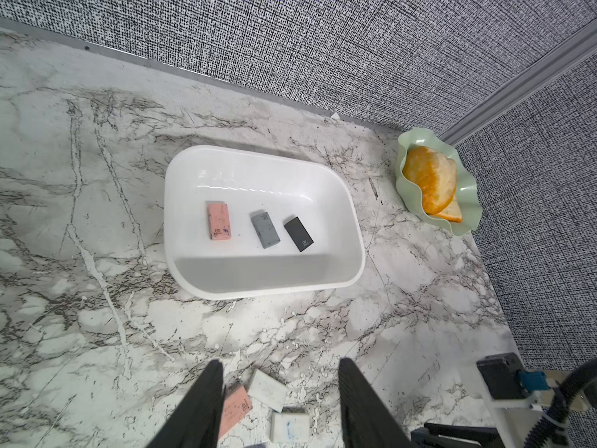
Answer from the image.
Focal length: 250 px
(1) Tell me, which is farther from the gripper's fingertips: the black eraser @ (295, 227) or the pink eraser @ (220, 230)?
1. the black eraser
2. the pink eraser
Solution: 1
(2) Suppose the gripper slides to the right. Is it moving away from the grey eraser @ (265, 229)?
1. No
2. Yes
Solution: 2
